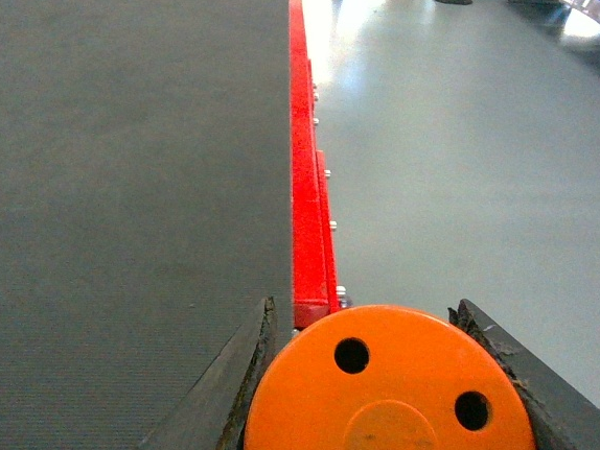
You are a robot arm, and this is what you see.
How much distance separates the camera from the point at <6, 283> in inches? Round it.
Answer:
13
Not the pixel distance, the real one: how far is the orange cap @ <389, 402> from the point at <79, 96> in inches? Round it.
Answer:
25
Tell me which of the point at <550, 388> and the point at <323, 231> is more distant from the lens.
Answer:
point at <323, 231>
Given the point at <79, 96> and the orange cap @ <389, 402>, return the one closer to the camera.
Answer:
orange cap @ <389, 402>
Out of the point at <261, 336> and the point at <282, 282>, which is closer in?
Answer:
point at <261, 336>
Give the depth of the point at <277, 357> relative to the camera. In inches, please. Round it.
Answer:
3
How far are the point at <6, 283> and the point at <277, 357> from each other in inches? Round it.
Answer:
14
